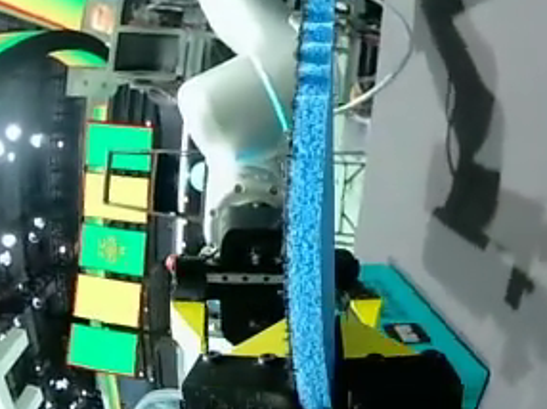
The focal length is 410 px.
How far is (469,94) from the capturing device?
492 millimetres

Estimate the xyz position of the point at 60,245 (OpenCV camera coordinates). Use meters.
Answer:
(-3.584, 0.737, 6.090)

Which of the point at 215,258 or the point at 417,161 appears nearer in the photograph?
the point at 215,258

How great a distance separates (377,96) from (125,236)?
19.574 feet

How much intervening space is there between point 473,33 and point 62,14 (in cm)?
571.9

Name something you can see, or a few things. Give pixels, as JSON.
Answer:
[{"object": "insole", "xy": [310, 172]}]

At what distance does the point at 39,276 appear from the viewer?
222.59 inches

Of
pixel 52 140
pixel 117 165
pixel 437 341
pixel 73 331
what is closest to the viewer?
pixel 437 341

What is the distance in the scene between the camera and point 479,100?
468mm

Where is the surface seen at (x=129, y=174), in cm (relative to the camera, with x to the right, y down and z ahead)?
(-96.8, -18.0, 258.2)

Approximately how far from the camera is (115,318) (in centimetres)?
628.1

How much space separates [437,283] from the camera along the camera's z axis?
0.559 m

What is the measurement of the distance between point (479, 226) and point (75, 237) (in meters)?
6.962

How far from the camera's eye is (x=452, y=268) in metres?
0.520

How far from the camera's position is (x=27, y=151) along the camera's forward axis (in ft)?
16.627

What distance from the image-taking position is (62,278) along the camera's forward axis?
243.50 inches

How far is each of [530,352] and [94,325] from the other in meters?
6.864

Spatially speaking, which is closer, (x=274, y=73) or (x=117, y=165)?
(x=274, y=73)
